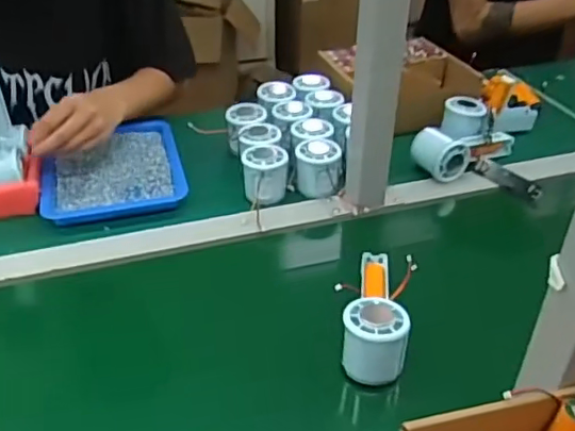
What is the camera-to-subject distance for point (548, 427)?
18.08 inches

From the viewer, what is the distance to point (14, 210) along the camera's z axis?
2.418ft

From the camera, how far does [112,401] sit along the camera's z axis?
105.4 centimetres

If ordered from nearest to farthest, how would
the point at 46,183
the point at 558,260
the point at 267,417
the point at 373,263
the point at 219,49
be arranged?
1. the point at 558,260
2. the point at 373,263
3. the point at 46,183
4. the point at 267,417
5. the point at 219,49

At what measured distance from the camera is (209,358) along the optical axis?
3.430 feet

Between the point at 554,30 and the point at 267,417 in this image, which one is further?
the point at 554,30

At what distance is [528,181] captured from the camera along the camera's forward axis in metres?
0.816

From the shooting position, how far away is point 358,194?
75.8cm

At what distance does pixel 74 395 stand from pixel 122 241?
46.3 centimetres

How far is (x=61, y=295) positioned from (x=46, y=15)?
0.455 m

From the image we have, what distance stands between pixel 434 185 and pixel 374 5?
287mm

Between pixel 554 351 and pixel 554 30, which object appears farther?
pixel 554 30

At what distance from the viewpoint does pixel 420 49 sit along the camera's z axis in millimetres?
1019

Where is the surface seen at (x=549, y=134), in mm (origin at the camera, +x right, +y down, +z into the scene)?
(379, -117, 900)

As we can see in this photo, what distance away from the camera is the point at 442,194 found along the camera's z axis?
2.656 ft

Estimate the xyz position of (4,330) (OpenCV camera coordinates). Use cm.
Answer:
(-47.9, 19.5, 102.9)

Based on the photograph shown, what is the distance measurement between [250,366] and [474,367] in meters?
0.374

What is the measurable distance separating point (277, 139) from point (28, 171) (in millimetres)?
318

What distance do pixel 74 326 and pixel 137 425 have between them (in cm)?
20.3

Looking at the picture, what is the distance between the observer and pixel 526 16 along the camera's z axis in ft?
3.812

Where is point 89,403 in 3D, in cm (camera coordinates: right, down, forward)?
(-34.0, 32.5, 104.9)

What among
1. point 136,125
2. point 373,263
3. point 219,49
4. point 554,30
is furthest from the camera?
point 219,49

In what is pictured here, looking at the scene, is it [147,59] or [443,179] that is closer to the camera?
[443,179]
